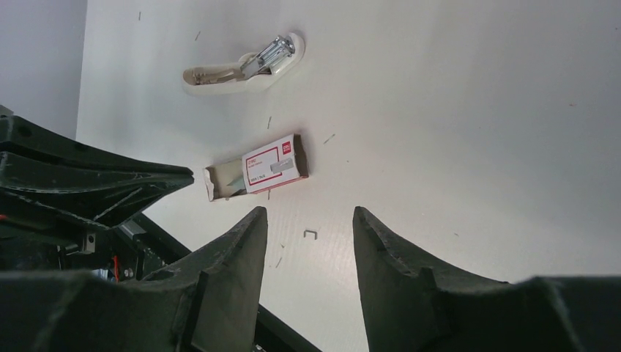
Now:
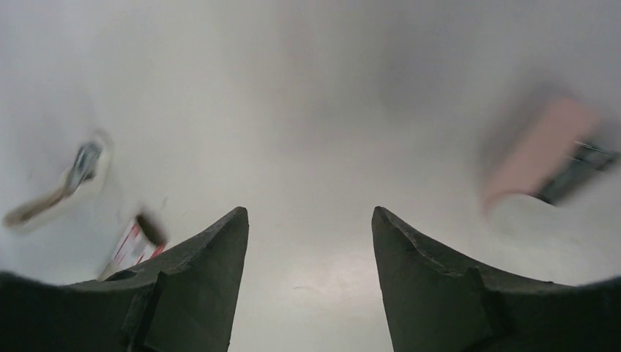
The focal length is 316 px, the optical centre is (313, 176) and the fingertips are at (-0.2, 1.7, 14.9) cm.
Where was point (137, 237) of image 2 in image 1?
[286, 155]
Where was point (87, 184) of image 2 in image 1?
[263, 77]
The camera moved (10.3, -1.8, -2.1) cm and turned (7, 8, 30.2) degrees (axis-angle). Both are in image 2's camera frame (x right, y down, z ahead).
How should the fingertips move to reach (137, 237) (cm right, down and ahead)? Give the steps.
Same point in image 1: (286, 155)
Lens distortion: small
Without the rotation = (286, 155) rotated by (-7, -8, -30.2) degrees = (246, 220)
Shift in x = 246 - 137 = 109 px
Pixels from centre = 246 - 313 = -67 px
Depth = (focal length * move right - pixels from centre * move ahead) / shift = (316 * 10.3 - (-67) * (-2.1)) / 109 = (3254.8 - 140.7) / 109 = 3114.1 / 109 = 28.6 cm
Right of the camera ≈ -16.2 cm
Down from the camera ≈ 5.5 cm
Offset = (right, down, depth) - fingertips = (-16.2, 5.5, 28.6) - (-0.2, 1.7, 14.9) = (-16.0, 3.8, 13.7) cm
Between the fingers? no
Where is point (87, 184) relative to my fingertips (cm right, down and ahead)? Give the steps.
Same point in image 1: (263, 77)
Lens distortion: small
Without the rotation = (263, 77) rotated by (-7, -8, -30.2) degrees = (186, 163)
Shift in x = 186 - 87 = 99 px
Pixels from centre = 186 - 313 = -127 px
Depth = (focal length * move right - pixels from centre * move ahead) / shift = (316 * 10.3 - (-127) * (-2.1)) / 99 = (3254.8 - 266.7) / 99 = 2988.1 / 99 = 30.2 cm
Right of the camera ≈ -21.9 cm
Down from the camera ≈ 0.8 cm
Offset = (right, down, depth) - fingertips = (-21.9, 0.8, 30.2) - (-0.2, 1.7, 14.9) = (-21.7, -0.9, 15.3) cm
Between the fingers? no
